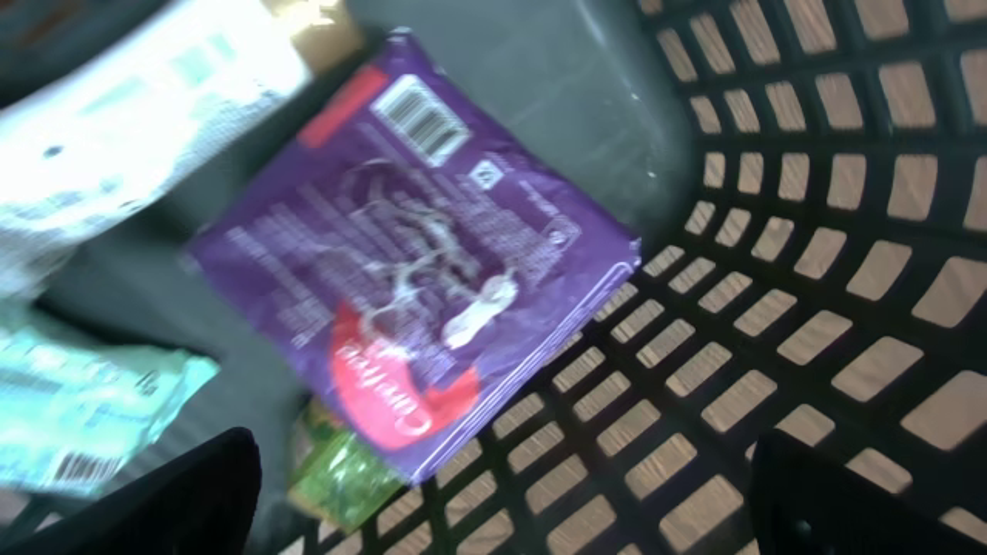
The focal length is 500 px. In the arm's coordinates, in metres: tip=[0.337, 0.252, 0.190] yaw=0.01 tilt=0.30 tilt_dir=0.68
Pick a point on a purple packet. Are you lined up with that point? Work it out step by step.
Purple packet: at (417, 293)
Spot straight below the gripper: (436, 314)
Offset right in the image: about -0.006 m
Offset up in the image: about 0.006 m
Image right, in the arm's axes = (cos(yaw), sin(yaw)) = (cos(0.01), sin(0.01)) = (1.000, 0.010)
Image up, in the arm's axes = (-sin(yaw), cos(yaw)) = (-0.010, 1.000)
Move = offset right * image right + offset up * image up = -0.006 * (1.000, 0.010) + 0.006 * (-0.010, 1.000) = (-0.006, 0.006) m
New position = tip + move = (0.337, 0.252) + (-0.006, 0.006) = (0.331, 0.258) m
Length of the move = sqrt((-0.006)^2 + 0.006^2) = 0.008 m
Lined up (within 0.02 m)? 0.008 < 0.02, so yes
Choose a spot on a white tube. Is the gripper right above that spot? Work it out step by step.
White tube: at (125, 107)
Spot straight below the gripper: (436, 314)
Offset right in the image: about -0.100 m
Offset up in the image: about 0.068 m
Image right, in the arm's axes = (cos(yaw), sin(yaw)) = (cos(0.01), sin(0.01)) = (1.000, 0.010)
Image up, in the arm's axes = (-sin(yaw), cos(yaw)) = (-0.010, 1.000)
Move = offset right * image right + offset up * image up = -0.100 * (1.000, 0.010) + 0.068 * (-0.010, 1.000) = (-0.101, 0.067) m
New position = tip + move = (0.337, 0.252) + (-0.101, 0.067) = (0.236, 0.319) m
Length of the move = sqrt((-0.101)^2 + 0.067^2) = 0.121 m
Lined up (within 0.02 m)? 0.121 >= 0.02, so no
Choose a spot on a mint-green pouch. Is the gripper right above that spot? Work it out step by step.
Mint-green pouch: at (77, 409)
Spot straight below the gripper: (436, 314)
Offset right in the image: about -0.144 m
Offset up in the image: about -0.053 m
Image right, in the arm's axes = (cos(yaw), sin(yaw)) = (cos(0.01), sin(0.01)) = (1.000, 0.010)
Image up, in the arm's axes = (-sin(yaw), cos(yaw)) = (-0.010, 1.000)
Move = offset right * image right + offset up * image up = -0.144 * (1.000, 0.010) + (-0.053) * (-0.010, 1.000) = (-0.143, -0.054) m
New position = tip + move = (0.337, 0.252) + (-0.143, -0.054) = (0.194, 0.198) m
Length of the move = sqrt((-0.143)^2 + (-0.054)^2) = 0.153 m
Lined up (within 0.02 m)? 0.153 >= 0.02, so no
